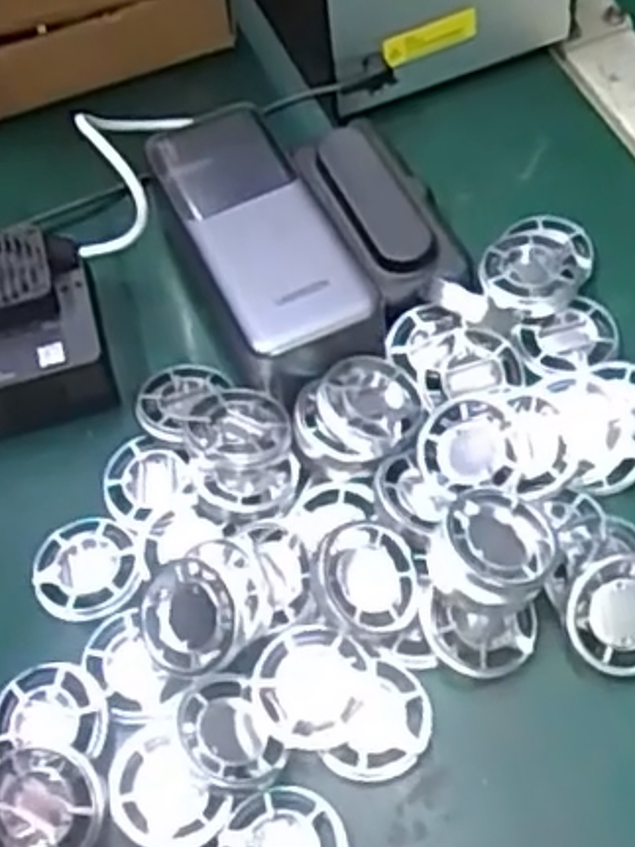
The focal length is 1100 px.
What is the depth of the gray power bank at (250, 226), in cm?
45.4
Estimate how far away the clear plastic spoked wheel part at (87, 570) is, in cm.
40.5
